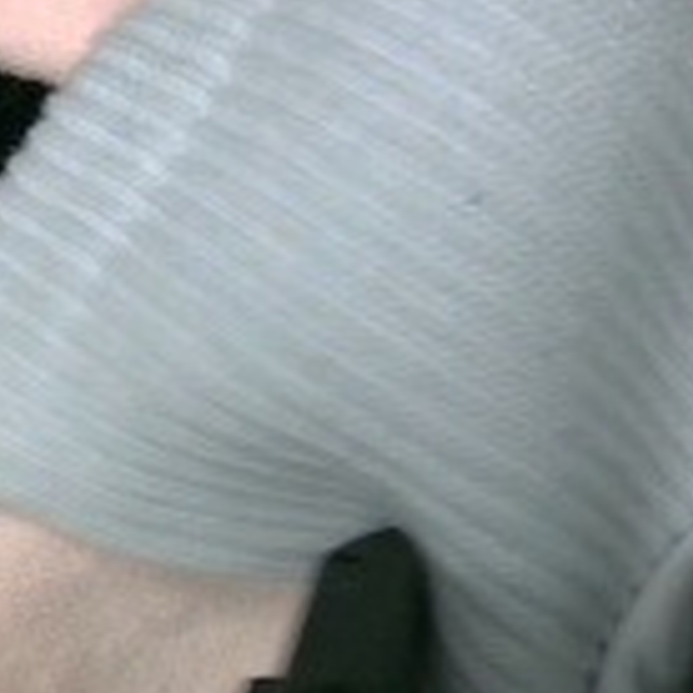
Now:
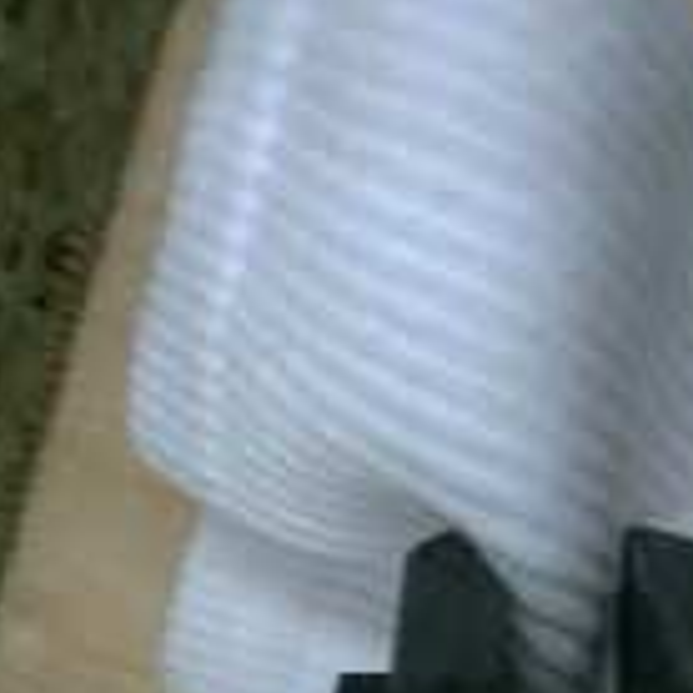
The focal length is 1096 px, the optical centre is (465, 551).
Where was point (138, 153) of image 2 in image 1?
out of view
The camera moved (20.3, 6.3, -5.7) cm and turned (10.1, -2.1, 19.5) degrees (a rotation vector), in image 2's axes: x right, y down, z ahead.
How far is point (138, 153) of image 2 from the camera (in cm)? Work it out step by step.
In image 1: out of view, so can't triangulate
Depth: about 17.4 cm
